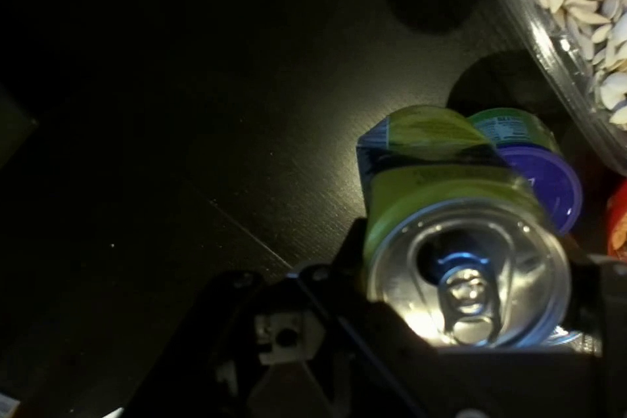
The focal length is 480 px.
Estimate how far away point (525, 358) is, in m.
0.09
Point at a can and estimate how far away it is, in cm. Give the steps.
Pixel: (466, 261)
Opposite edges: (366, 230), (547, 223)
Apparent span = √((547 − 366)² + (230 − 223)²) = 181 px
True span ≈ 5.0 cm
Distance from the camera = focal length × true span ÷ apparent span = 480 × 5.0 ÷ 181 = 13.3 cm
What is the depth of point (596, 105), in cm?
27.7
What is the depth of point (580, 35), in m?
0.26
